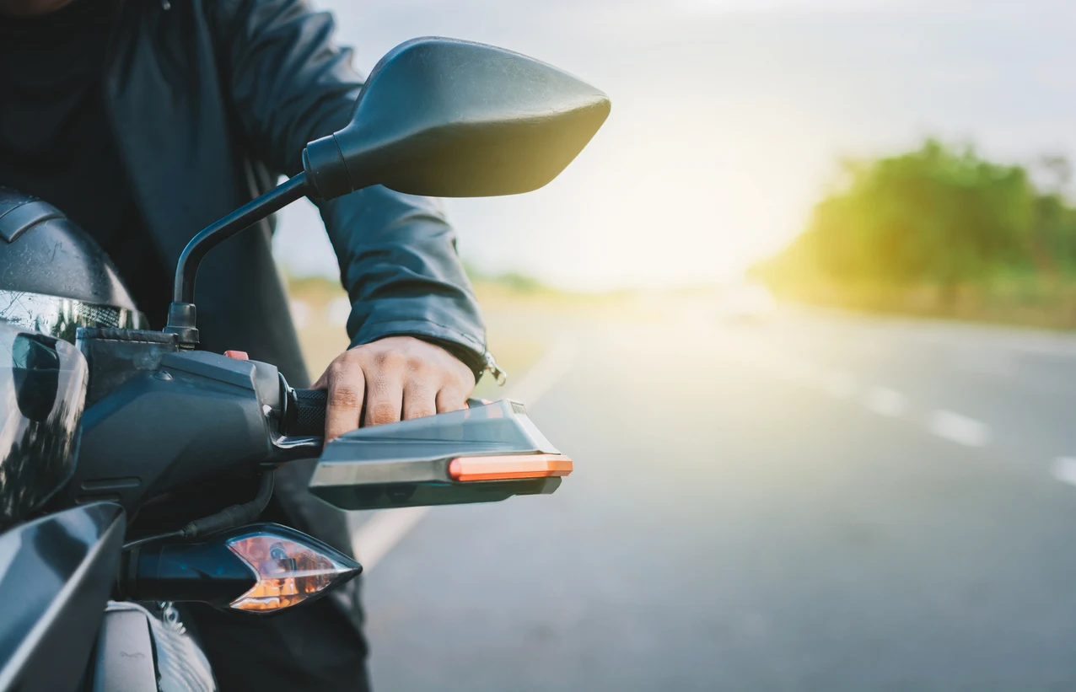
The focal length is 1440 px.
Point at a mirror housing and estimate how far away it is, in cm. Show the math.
Location: (457, 124)
Endpoints: (304, 150), (608, 102)
Size in the image = √((608 - 304)² + (150 - 102)²) = 308 px
Actual size ≈ 17.9 cm
Depth = focal length · actual size / size in the image = 1440 · 17.9 / 308 = 83.7 cm
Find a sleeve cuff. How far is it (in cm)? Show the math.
Location: (431, 335)
Endpoints: (363, 325), (484, 352)
Size in the image = √((484 - 363)² + (352 - 325)²) = 124 px
Actual size ≈ 8.2 cm
Depth = focal length · actual size / size in the image = 1440 · 8.2 / 124 = 95.2 cm
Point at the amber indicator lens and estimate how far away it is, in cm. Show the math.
Location: (285, 571)
Endpoints: (228, 547), (356, 572)
Size in the image = √((356 - 228)² + (572 - 547)²) = 130 px
Actual size ≈ 7.4 cm
Depth = focal length · actual size / size in the image = 1440 · 7.4 / 130 = 82.0 cm
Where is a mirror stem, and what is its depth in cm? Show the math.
Location: (212, 241)
Endpoints: (164, 329), (303, 172)
Size in the image = √((303 - 164)² + (329 - 172)²) = 210 px
Actual size ≈ 12.3 cm
Depth = focal length · actual size / size in the image = 1440 · 12.3 / 210 = 84.3 cm
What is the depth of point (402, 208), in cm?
106.7
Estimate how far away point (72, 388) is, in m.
0.769
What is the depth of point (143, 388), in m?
0.798
